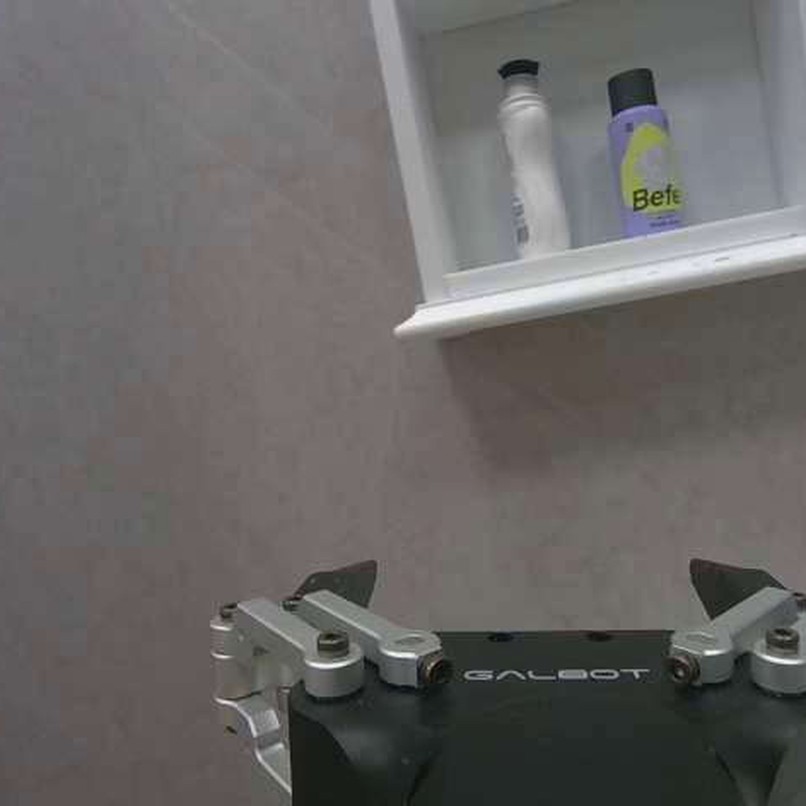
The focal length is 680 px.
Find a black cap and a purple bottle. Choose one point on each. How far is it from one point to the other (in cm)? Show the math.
Black cap: pixel (630, 89), depth ~ 48.7 cm
Purple bottle: pixel (642, 152), depth ~ 48.8 cm
Difference across the image ~ 4.7 cm
Depth difference = 48.8 - 48.7 = 0.1 cm
Total distance = sqrt(difference across the image**2 + depth difference**2) = sqrt(4.7**2 + 0.1**2) = 4.7 cm
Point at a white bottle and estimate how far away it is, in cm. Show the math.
Position in the image: (540, 222)
Opposite edges: (510, 160), (553, 154)
Span in the image = sqrt((553 - 510)**2 + (160 - 154)**2) = 43 px
Real span ~ 3.2 cm
Distance = focal length * real span / span in the image = 680 * 3.2 / 43 = 50.6 cm
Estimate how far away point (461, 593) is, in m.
0.629
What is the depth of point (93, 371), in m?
0.645
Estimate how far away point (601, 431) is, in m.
0.594
